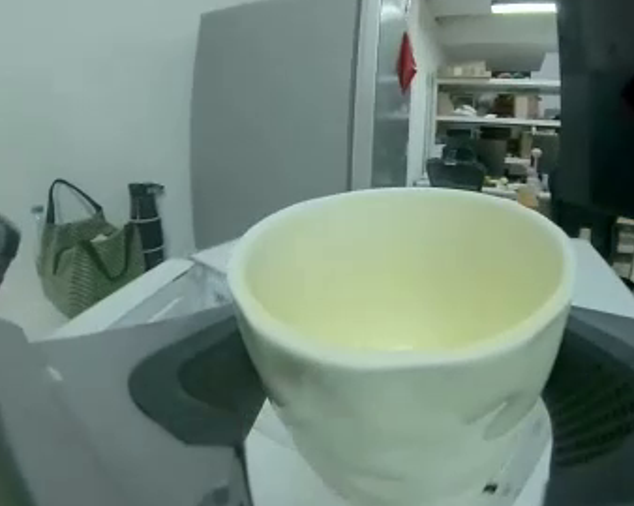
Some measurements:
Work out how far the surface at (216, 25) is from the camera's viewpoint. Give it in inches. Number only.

25

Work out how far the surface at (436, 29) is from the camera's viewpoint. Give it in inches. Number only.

96

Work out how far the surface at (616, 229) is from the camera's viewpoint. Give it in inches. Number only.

45

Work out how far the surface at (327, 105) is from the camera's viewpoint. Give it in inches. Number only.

23

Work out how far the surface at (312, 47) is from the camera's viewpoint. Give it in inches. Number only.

22

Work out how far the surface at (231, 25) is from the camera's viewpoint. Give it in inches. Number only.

24

